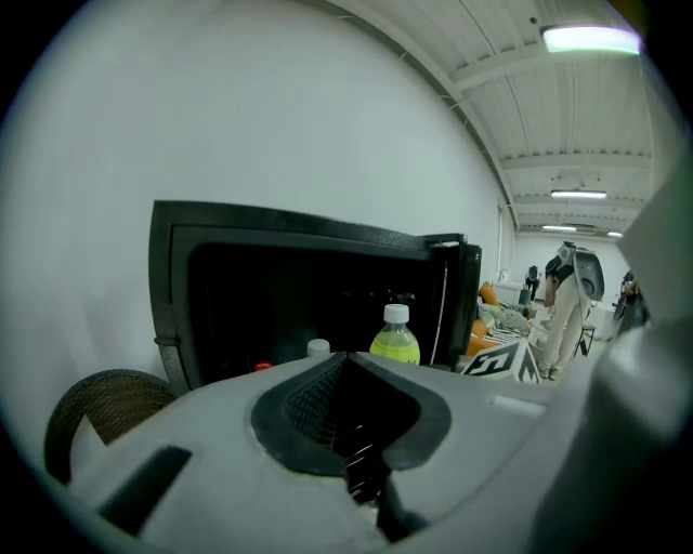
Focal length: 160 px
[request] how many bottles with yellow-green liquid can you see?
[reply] Just one.
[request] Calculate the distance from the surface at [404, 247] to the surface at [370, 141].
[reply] roughly 72.5 centimetres
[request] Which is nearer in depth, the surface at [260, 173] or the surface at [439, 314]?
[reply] the surface at [439, 314]
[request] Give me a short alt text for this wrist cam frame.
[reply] Fisheye view over a pale gripper toward an open black box-like unit, with a bottle of yellow-green liquid in front of it and a long white room to the right.
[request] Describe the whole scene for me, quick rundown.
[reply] A fisheye camera looks past a pale gripper at a dark, open box-like unit against a plain white wall, with some bottle tops in front of it. A round brown woven item sits at the lower left. On the right, a long room with ceiling strip lights holds assorted items, a black-and-white patterned object and some figures or machines further back.
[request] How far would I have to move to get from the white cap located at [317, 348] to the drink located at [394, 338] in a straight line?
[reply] roughly 14.9 centimetres
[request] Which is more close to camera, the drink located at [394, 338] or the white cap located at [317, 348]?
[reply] the drink
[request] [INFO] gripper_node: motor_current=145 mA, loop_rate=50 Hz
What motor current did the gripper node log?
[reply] The gripper node logged a motor current of 145 mA.
